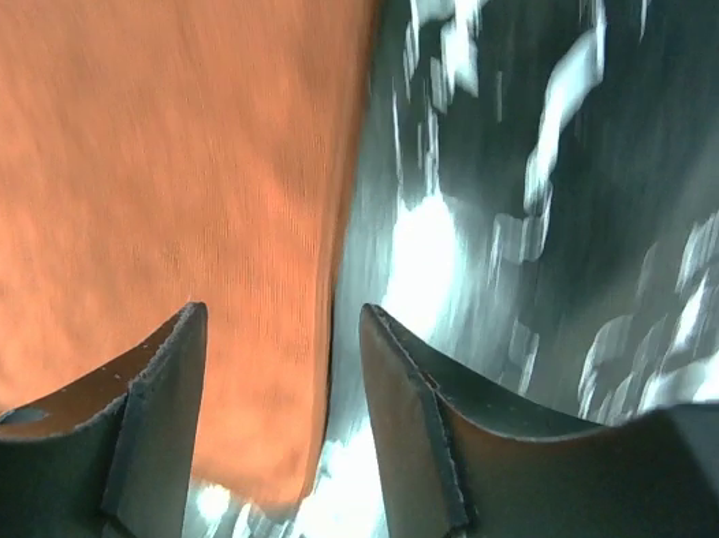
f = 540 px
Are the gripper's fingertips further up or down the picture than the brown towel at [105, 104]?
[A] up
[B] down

B

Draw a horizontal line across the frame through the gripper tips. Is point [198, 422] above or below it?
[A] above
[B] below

B

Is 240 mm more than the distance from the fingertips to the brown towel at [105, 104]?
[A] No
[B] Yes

B

